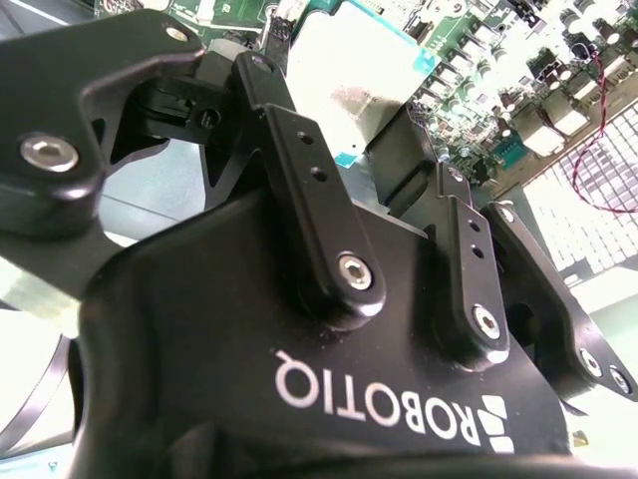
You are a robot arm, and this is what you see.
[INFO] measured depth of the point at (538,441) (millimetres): 78
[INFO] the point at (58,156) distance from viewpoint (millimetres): 64
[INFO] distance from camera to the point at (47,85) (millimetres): 72
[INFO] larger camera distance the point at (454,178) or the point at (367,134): point at (367,134)
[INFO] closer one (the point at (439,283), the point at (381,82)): point at (439,283)
